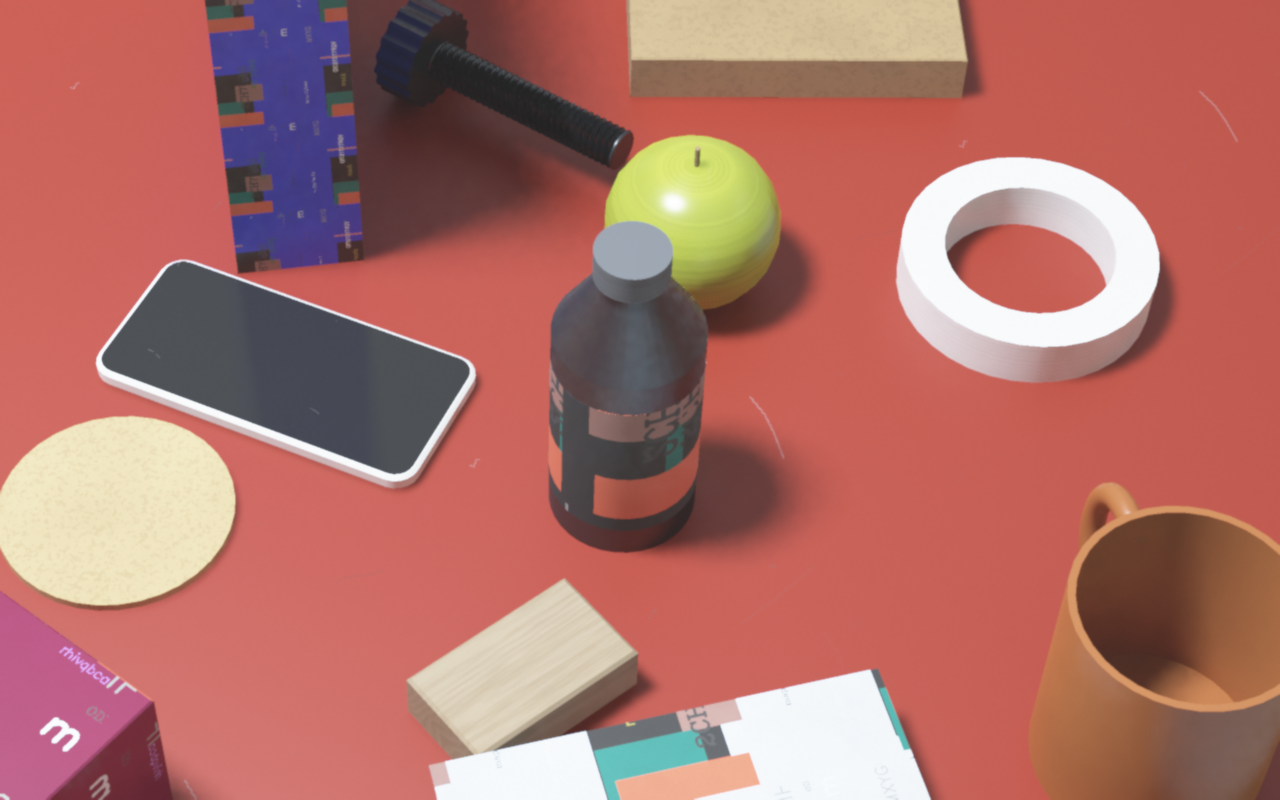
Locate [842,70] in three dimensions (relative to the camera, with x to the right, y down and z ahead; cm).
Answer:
(9.5, -15.4, 125.7)

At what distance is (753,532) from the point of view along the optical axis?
43.52 inches

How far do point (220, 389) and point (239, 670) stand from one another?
0.138 m

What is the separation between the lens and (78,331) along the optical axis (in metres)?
1.163

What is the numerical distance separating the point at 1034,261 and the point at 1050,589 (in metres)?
0.182

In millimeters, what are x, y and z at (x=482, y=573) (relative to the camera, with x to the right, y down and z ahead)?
(-64, 70, 1087)

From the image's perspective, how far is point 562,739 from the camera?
3.292 ft

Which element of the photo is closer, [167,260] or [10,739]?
[10,739]

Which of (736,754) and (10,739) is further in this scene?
(736,754)

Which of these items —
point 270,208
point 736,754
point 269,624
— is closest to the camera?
point 736,754

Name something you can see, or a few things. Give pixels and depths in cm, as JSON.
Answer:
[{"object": "bottle", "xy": [626, 396], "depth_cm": 102.0}, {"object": "bolt", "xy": [444, 62], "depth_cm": 123.5}]

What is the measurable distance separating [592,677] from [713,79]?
0.349 m

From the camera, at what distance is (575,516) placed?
1.089m

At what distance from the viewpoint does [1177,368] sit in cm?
117.0

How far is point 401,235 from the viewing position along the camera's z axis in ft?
3.954

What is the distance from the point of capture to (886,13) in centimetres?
127.3

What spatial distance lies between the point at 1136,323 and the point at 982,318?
0.069 m

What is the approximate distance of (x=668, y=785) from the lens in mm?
992
